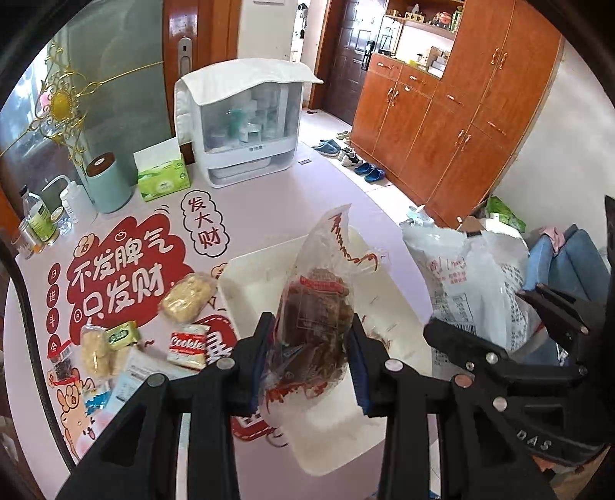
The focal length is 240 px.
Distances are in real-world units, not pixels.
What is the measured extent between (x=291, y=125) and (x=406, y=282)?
0.44 meters

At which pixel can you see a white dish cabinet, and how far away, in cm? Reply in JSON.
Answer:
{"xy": [246, 127], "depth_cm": 45.5}

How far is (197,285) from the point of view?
1.170ft

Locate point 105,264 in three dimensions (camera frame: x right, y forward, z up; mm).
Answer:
(-436, 376, -7)

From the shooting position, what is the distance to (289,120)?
491 mm

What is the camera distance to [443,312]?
0.11 metres

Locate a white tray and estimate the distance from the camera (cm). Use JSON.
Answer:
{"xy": [250, 285], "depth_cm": 39.2}

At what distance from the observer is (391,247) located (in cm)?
50.6

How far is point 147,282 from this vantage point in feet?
1.23

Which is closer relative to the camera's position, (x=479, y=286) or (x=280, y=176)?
(x=479, y=286)

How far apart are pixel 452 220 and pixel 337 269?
1.84 meters

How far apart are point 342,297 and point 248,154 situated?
0.48 m

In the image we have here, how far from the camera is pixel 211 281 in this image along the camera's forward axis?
40.0cm

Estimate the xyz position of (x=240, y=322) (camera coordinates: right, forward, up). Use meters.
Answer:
(-0.101, 0.351, -0.096)

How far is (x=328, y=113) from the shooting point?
2.75 metres

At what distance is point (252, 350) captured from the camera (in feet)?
0.28

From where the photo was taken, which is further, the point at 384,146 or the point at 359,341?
the point at 384,146

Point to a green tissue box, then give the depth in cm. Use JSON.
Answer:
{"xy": [163, 181], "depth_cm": 47.2}

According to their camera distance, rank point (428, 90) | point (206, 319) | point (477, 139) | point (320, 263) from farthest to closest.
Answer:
1. point (428, 90)
2. point (477, 139)
3. point (206, 319)
4. point (320, 263)

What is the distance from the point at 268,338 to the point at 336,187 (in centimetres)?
55.8

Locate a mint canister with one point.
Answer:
(108, 181)
